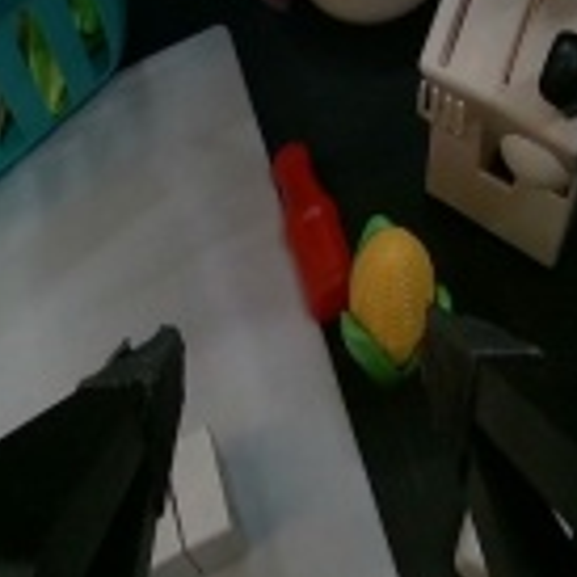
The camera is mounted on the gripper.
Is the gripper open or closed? The gripper is open.
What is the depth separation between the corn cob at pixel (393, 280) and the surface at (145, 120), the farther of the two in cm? 12.4
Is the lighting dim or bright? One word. Dim
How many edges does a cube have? Twelve edges
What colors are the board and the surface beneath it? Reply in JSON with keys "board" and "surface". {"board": "white", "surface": "black"}
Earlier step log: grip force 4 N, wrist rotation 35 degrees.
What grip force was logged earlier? The logged grip force was 4 N.
